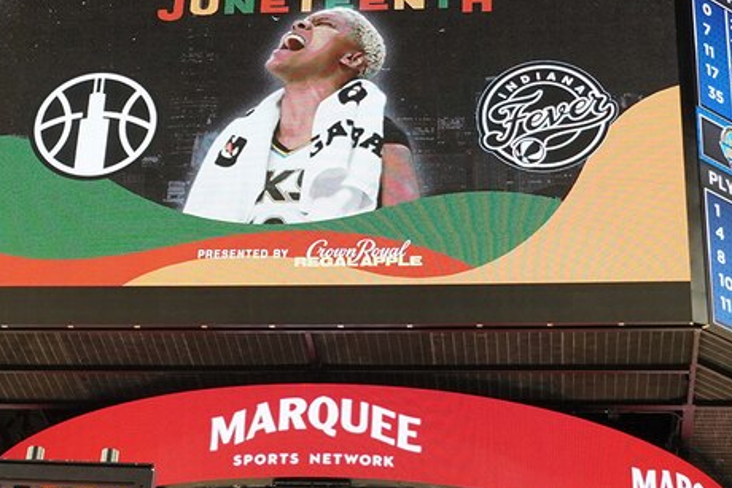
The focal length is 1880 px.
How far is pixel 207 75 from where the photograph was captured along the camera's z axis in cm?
1106

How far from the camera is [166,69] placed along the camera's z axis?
438 inches

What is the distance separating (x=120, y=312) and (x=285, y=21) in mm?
2162

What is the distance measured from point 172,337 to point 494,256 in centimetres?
181

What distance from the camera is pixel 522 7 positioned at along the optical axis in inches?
439

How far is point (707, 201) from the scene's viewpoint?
10288 mm

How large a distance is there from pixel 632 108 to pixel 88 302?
128 inches

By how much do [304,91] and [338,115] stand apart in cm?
26

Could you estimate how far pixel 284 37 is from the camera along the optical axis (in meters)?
11.2

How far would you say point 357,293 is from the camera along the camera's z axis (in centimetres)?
1016

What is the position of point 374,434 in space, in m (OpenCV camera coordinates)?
(0.05, 1.03, 10.15)

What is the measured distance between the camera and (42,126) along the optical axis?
11.0 metres

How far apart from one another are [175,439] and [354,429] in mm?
1007

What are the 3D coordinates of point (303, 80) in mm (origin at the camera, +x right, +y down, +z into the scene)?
(-367, -956, 10920)

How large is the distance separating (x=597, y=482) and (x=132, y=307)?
8.85ft

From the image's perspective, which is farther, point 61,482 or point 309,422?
point 309,422

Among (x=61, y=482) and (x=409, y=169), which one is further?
(x=409, y=169)

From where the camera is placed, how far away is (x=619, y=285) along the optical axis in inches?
395

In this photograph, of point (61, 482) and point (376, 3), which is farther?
point (376, 3)

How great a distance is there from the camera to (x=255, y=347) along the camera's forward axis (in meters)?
10.3

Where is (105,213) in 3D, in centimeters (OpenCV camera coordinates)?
(-148, -17, 1062)
